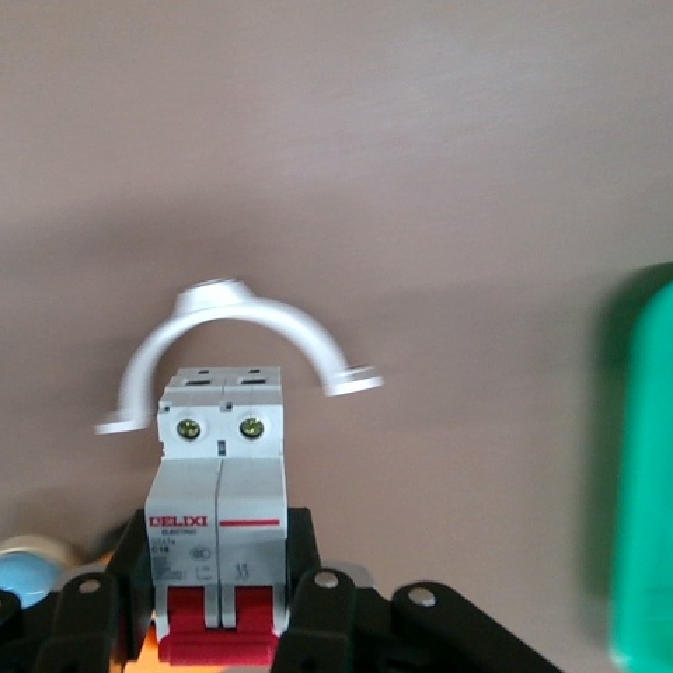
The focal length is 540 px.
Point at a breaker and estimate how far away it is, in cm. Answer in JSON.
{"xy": [218, 498], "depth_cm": 14.0}
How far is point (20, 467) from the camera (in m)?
0.335
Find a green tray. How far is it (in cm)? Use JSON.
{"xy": [656, 582], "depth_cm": 34.5}
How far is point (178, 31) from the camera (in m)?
0.261
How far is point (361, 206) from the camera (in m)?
0.283
